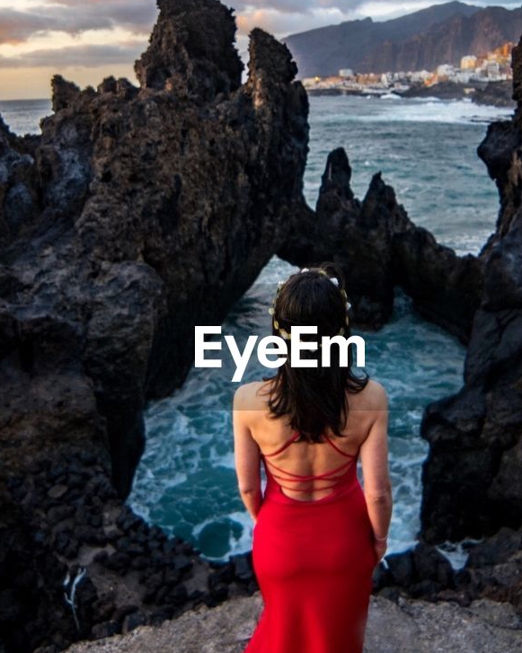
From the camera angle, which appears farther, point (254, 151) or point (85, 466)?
point (254, 151)

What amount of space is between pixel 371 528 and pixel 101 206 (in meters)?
10.2

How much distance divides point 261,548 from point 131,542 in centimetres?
436

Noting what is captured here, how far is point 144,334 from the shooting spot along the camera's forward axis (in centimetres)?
1061

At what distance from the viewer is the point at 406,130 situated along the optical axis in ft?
250

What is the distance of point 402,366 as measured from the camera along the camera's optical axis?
16.9 meters

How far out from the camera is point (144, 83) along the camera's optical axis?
57.7 feet

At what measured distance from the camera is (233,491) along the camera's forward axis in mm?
11706

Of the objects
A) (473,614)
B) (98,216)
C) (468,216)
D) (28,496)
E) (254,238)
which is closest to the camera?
(473,614)

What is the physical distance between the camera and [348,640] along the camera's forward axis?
2.97m

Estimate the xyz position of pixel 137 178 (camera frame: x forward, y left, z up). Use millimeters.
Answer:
(12516, 2297, 2773)

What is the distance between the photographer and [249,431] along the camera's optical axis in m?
2.98

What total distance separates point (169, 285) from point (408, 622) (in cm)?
974

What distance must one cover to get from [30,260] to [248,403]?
9646 mm

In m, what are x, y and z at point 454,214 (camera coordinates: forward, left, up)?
(33.12, -9.84, 5.70)

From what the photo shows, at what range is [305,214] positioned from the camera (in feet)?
66.5

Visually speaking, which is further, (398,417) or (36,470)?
(398,417)

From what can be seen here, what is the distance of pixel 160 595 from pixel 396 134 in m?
72.2

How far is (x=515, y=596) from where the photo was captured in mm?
5074

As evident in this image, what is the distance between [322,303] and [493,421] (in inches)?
283

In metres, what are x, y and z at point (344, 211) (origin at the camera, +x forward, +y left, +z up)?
(19.71, -2.52, 3.44)

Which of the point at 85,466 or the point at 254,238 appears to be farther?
the point at 254,238

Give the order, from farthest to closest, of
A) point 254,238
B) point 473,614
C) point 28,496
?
point 254,238 > point 28,496 > point 473,614
